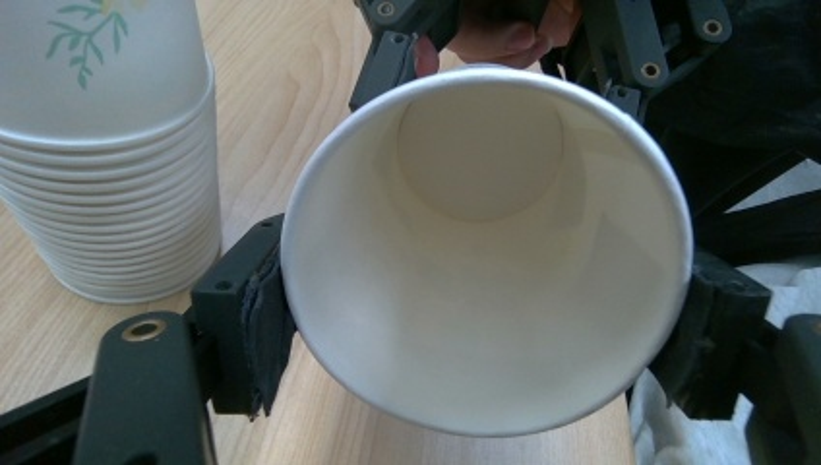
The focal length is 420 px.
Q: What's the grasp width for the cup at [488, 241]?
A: My estimate is 7.1 centimeters.
